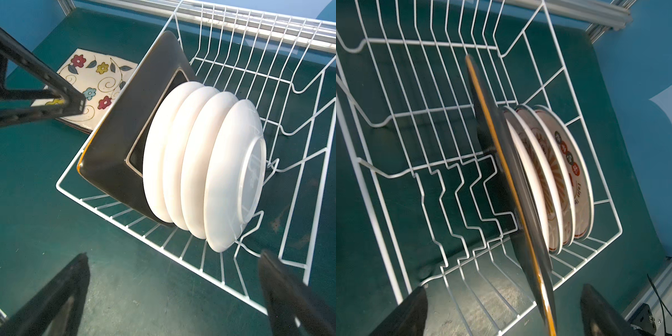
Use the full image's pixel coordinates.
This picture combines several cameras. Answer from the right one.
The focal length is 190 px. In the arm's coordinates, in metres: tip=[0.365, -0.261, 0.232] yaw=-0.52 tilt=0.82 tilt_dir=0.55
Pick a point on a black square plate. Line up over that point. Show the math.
Black square plate: at (528, 247)
Where the gripper would land: (434, 254)
Gap right in the picture: about 0.027 m
Gap up in the picture: about 0.020 m
Picture right, in the arm's axes = (cos(yaw), sin(yaw)) = (cos(-0.52), sin(-0.52)) = (0.868, -0.497)
Picture up, in the arm's axes = (-sin(yaw), cos(yaw)) = (0.497, 0.868)
Move = gap right * picture right + gap up * picture up = 0.027 * (0.868, -0.497) + 0.020 * (0.497, 0.868) = (0.033, 0.004) m
Goal = tip + move = (0.365, -0.261) + (0.033, 0.004) = (0.398, -0.257) m
Distance to move = sqrt(0.033^2 + 0.004^2) = 0.033 m
Lined up before the move (within 0.02 m)? 0.033 >= 0.02, so no
